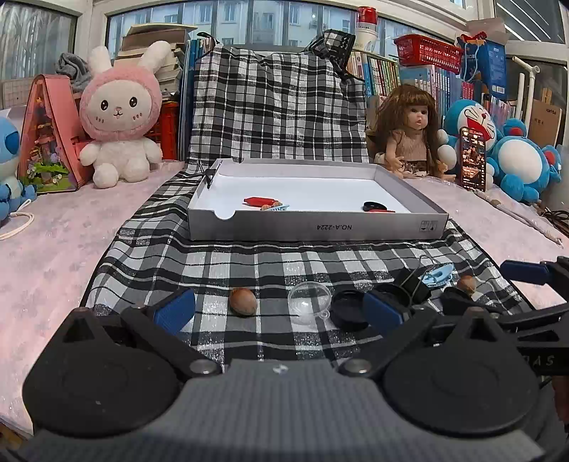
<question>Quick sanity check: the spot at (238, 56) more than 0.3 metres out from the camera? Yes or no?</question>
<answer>Yes.</answer>
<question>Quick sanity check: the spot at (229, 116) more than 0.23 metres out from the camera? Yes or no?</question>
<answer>Yes.</answer>
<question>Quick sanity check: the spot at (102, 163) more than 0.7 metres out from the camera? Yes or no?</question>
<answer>No.</answer>
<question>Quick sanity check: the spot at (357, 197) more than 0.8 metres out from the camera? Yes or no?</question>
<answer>No.</answer>
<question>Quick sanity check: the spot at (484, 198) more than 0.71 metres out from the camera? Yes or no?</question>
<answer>No.</answer>
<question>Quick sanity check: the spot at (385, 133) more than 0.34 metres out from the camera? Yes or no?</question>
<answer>Yes.</answer>
